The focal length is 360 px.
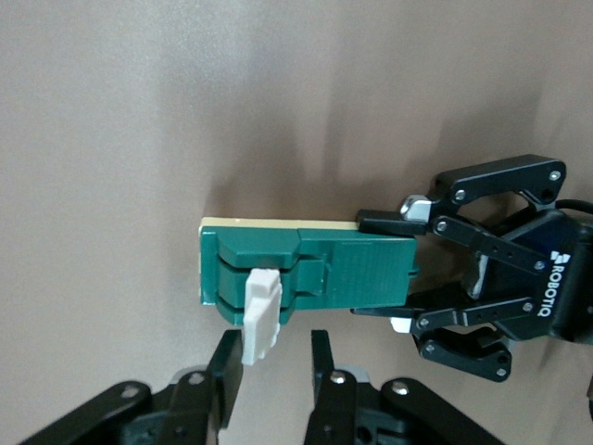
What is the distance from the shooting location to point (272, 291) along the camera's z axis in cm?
16.2

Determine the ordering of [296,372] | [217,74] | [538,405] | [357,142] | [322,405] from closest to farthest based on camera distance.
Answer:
[322,405]
[217,74]
[357,142]
[296,372]
[538,405]

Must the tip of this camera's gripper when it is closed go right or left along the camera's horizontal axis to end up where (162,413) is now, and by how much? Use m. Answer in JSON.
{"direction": "left", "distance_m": 0.030}

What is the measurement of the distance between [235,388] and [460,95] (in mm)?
194

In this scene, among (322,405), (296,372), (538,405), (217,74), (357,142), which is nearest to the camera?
(322,405)

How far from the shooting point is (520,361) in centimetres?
28.4

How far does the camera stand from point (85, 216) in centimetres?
19.5

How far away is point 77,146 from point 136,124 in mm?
32

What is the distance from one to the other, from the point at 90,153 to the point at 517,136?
0.247 metres

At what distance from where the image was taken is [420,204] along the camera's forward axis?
19.7 cm

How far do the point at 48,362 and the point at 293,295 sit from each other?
0.534 feet

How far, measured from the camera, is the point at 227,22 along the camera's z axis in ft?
0.577

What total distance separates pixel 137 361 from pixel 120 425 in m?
0.144

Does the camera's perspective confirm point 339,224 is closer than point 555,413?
Yes

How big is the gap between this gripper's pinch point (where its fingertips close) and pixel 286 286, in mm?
32

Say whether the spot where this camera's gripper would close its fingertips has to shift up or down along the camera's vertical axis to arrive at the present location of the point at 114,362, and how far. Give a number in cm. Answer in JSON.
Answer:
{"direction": "down", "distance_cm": 2.9}

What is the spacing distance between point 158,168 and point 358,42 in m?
0.125

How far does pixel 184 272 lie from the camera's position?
0.214m

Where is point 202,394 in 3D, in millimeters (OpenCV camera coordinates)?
(-30, 52, 110)

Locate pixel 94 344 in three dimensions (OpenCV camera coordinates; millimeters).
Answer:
(-127, 75, 220)

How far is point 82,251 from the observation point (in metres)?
0.201

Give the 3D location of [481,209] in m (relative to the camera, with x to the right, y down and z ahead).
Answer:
(0.120, -0.010, 0.234)

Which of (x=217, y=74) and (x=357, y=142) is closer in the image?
(x=217, y=74)

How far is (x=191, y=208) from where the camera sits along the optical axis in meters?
0.203

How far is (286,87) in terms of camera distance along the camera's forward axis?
0.623ft

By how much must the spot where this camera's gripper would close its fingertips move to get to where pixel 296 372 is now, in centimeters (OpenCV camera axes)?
(0.9, 4.5, 8.8)

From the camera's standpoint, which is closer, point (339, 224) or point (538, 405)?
point (339, 224)
